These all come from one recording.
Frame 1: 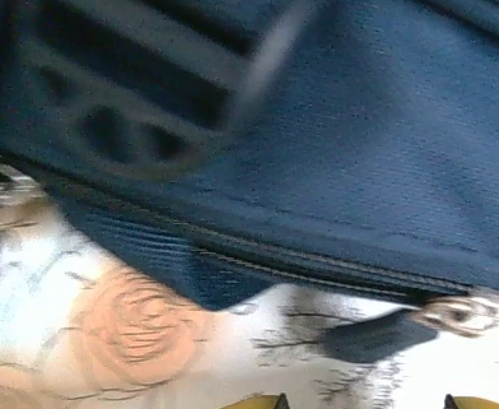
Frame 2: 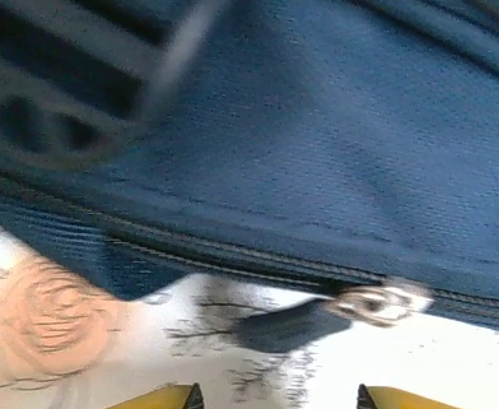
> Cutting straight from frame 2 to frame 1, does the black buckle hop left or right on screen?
right
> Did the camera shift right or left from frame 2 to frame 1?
left
